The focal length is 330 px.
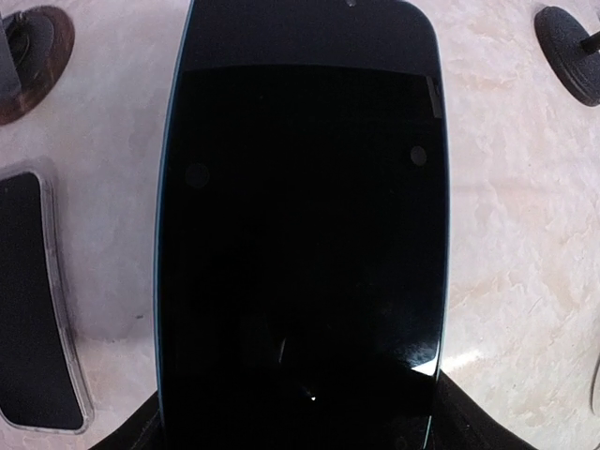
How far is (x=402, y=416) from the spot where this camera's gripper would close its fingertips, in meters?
0.03

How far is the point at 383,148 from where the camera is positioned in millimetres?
75

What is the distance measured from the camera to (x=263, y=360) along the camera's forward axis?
68 millimetres

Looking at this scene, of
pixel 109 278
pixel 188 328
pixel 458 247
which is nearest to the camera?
pixel 188 328

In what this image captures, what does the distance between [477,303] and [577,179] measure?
0.510ft

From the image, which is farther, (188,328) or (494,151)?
(494,151)

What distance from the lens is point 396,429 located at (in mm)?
71

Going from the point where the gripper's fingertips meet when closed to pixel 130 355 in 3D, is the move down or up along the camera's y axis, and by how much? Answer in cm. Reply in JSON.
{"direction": "down", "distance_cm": 1.8}

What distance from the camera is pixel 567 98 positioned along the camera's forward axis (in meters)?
0.22

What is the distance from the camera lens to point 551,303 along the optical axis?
19.5cm

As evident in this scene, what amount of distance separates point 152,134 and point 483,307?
22.1 cm

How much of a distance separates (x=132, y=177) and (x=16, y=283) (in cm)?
9.1

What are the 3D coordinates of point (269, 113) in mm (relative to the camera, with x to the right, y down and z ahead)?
(-7, -25, 72)

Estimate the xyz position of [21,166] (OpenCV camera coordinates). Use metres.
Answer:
(-0.167, -0.035, 0.146)

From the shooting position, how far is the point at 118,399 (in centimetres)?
14.6

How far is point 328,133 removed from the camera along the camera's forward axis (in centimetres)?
7.4

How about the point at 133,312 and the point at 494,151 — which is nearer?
the point at 133,312

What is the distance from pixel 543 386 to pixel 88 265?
1.062 feet

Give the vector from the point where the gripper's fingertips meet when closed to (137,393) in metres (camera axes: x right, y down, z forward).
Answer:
(-0.090, 0.040, 0.054)

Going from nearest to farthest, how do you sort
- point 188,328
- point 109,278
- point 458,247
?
point 188,328 < point 109,278 < point 458,247

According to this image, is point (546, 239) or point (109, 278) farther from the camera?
point (546, 239)

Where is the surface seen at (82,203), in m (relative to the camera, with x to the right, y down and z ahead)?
(-0.118, -0.012, 0.152)

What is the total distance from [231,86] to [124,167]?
0.378ft

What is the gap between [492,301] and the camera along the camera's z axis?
186 millimetres

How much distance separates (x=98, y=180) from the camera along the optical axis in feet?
0.51

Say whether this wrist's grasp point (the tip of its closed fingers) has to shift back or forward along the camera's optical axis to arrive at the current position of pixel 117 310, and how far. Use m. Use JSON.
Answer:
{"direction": "forward", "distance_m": 0.057}
